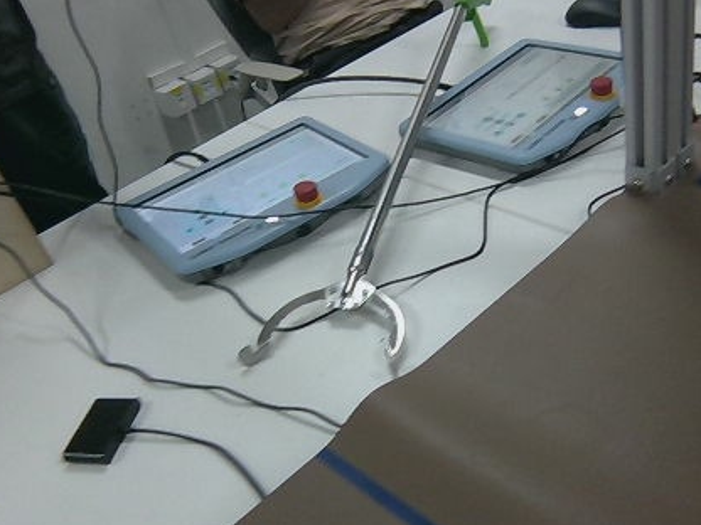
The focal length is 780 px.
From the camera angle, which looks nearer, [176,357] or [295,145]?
[176,357]

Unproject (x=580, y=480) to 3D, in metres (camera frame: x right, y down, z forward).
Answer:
(0.135, 0.129, 0.448)

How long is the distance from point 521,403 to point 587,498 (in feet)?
0.277

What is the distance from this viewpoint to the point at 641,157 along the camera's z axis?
653mm

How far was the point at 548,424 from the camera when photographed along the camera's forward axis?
19.12 inches

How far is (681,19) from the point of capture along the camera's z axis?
0.594m

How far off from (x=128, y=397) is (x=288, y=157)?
39.1 centimetres

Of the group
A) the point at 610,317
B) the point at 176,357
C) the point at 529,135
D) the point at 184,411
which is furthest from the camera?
the point at 529,135

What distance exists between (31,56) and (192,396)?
0.733 m

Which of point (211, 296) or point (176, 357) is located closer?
point (176, 357)

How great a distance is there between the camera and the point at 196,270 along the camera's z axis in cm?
85.3

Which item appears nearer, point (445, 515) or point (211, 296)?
point (445, 515)

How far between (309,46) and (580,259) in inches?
51.26

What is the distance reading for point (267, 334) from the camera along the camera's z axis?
755 mm

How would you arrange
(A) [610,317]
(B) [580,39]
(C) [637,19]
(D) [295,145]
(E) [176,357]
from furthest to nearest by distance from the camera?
1. (B) [580,39]
2. (D) [295,145]
3. (E) [176,357]
4. (C) [637,19]
5. (A) [610,317]

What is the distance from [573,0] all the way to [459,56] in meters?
0.250

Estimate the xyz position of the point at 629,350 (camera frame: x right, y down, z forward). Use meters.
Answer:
(0.189, 0.060, 0.517)

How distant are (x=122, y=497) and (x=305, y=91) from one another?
0.745 m

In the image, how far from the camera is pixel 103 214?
1.041 m

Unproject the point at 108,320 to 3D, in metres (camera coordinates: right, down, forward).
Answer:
(-0.256, 0.063, 0.853)

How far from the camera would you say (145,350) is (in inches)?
31.30

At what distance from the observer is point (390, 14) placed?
1.795 metres

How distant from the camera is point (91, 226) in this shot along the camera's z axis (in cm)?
102.4
